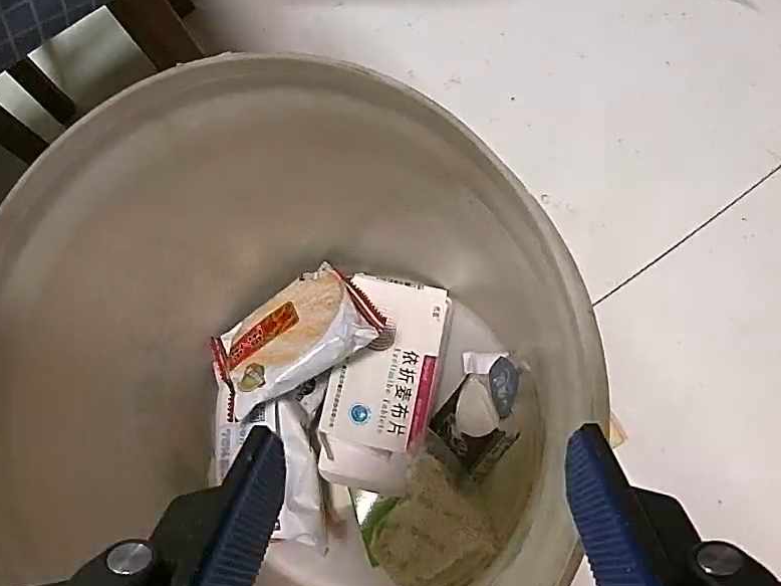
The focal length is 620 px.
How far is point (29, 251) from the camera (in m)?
0.23
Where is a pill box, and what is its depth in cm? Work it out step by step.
Pixel: (399, 399)
Edge pixels: (359, 486), (405, 281)
Span in pixels = sqrt((405 - 359)^2 + (486 - 281)^2) = 210 px
Physical span: about 12.7 cm
Depth = focal length * physical span / span in pixels = 620 * 12.7 / 210 = 37.5 cm
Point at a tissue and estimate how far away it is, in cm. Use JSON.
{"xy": [439, 525], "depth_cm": 30.7}
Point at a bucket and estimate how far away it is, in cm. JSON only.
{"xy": [228, 118], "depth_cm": 24.1}
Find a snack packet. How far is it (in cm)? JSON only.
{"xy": [298, 339], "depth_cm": 33.2}
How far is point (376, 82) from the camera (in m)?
0.20
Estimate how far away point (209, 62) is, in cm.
21.5
